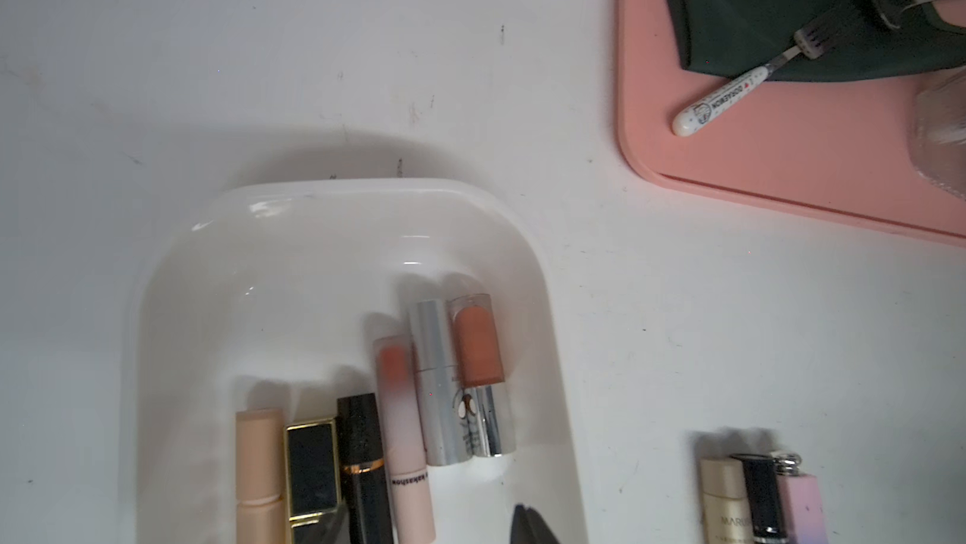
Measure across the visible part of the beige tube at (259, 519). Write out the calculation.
Physical size ≈ 2.1 cm
Edge pixels: (236, 519), (286, 519)
Size in the image = 286 - 236 = 50 px
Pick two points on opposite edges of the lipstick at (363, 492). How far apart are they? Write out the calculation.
Physical size ≈ 2.0 cm
Edge pixels: (343, 495), (387, 489)
Size in the image = √((387 - 343)² + (495 - 489)²) = 44 px
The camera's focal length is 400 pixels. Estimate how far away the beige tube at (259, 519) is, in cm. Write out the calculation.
Depth = focal length × physical size / size in the image = 400 × 2.1 / 50 = 16.8 cm
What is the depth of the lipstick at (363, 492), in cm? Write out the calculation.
Depth = focal length × physical size / size in the image = 400 × 2.0 / 44 = 18.2 cm
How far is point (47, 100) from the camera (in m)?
0.214
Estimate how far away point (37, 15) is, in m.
0.222
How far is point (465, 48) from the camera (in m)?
0.258
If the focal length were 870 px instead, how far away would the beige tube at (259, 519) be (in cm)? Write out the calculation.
Depth = focal length × physical size / size in the image = 870 × 2.1 / 50 = 36.5 cm
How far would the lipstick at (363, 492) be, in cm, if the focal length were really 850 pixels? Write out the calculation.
Depth = focal length × physical size / size in the image = 850 × 2.0 / 44 = 38.6 cm
